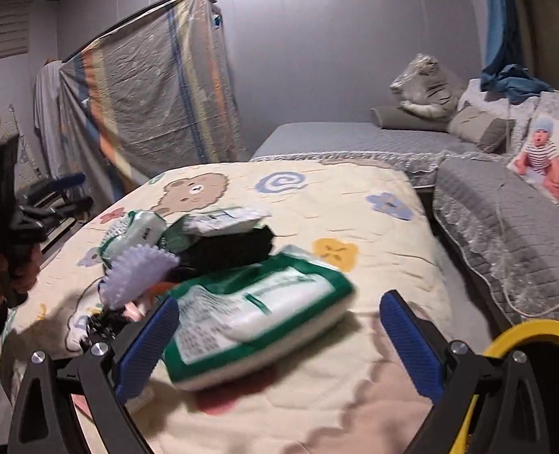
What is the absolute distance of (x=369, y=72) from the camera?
1643 mm

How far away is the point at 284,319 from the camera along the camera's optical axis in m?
0.17

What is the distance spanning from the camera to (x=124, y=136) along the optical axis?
1570 mm

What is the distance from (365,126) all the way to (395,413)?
1867mm

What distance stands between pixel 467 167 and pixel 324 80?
1.35 meters

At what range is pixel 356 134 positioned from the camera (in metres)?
1.42

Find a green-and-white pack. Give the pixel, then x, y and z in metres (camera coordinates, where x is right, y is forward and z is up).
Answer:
(254, 315), at (-0.018, 0.172, -0.063)

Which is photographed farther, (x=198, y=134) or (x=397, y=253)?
(x=198, y=134)

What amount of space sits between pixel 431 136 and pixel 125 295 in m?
1.75

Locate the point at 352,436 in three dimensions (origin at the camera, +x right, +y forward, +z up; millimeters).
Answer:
(50, 120, -142)

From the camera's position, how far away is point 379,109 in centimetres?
166.1

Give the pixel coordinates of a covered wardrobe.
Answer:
(148,90)

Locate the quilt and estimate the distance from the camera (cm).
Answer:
(320, 209), 39.8 cm

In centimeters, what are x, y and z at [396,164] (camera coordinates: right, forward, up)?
(54.7, 106.7, 29.1)

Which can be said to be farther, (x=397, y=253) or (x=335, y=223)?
(x=335, y=223)

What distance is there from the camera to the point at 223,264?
25.8 cm

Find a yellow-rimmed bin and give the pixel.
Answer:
[545, 356]

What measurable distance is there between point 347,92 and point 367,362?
2.04 m

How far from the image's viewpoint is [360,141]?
1273mm

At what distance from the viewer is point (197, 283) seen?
0.677 feet

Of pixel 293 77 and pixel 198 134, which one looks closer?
pixel 198 134
